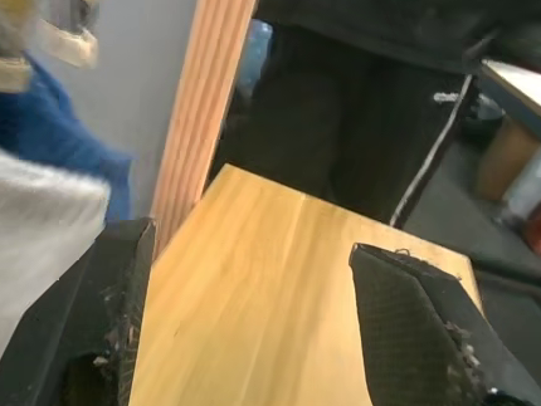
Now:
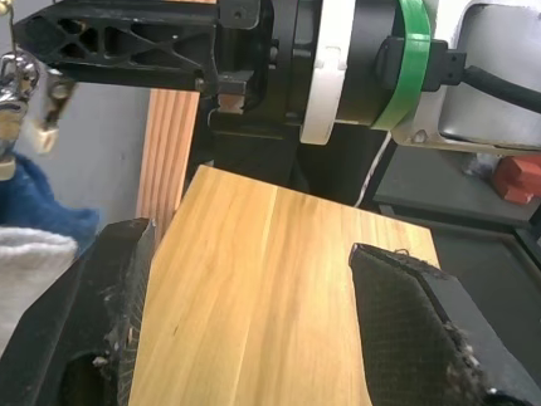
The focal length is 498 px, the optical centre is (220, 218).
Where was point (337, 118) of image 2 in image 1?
moved
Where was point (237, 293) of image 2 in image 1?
[252, 297]
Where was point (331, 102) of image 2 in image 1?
moved
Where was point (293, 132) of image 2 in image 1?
moved
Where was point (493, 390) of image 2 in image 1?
on the gripper
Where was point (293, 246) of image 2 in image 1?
[318, 256]
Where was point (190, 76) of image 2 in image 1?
moved
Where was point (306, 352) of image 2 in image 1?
[325, 369]
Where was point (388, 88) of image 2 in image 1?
moved
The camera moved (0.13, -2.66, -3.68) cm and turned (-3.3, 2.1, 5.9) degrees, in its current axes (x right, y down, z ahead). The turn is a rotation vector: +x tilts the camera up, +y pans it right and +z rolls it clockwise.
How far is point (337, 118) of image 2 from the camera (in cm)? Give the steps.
Same point in image 1: it moved, so can't triangulate
Estimated depth ≈ 16.1 cm
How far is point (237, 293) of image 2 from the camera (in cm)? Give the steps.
Same point in image 1: (252, 297)
Lens distortion: small
Without the rotation = (252, 297) rotated by (3.3, -2.1, -5.9) degrees = (240, 265)
Parallax in y = 265 − 293 = -28 px
Pixels from centre = 265 − 218 = 47 px
Depth = (focal length × move down − pixels from centre × move ahead) ÷ parallax = (498 × (-2.66) − 47 × (-3.68)) ÷ (-28) = (-1324.68 − (-172.96)) ÷ (-28) = -1151.72 ÷ (-28) = 41.1 cm
